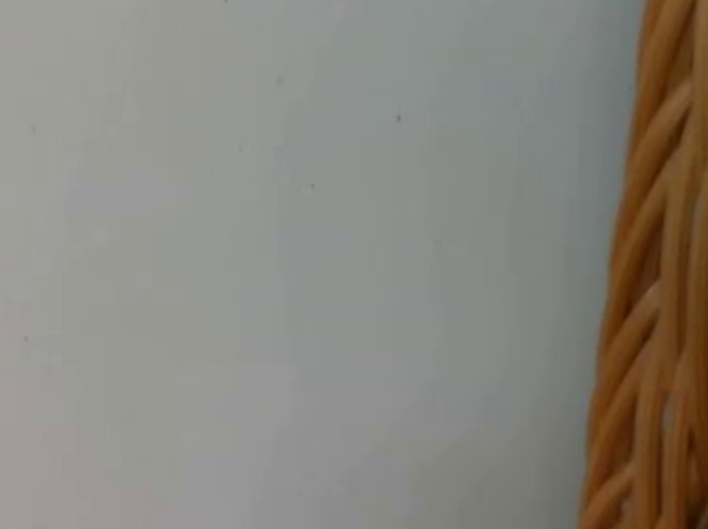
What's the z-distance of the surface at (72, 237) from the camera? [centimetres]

21.3 centimetres, roughly.

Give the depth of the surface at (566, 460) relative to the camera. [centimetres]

That's 28.6 centimetres.

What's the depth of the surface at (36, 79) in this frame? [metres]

It's about 0.205 metres away.

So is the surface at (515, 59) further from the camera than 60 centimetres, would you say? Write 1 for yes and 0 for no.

0

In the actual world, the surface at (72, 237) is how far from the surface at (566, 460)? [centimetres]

Estimated: 13.8 centimetres.

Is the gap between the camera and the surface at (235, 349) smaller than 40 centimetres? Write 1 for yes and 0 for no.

1

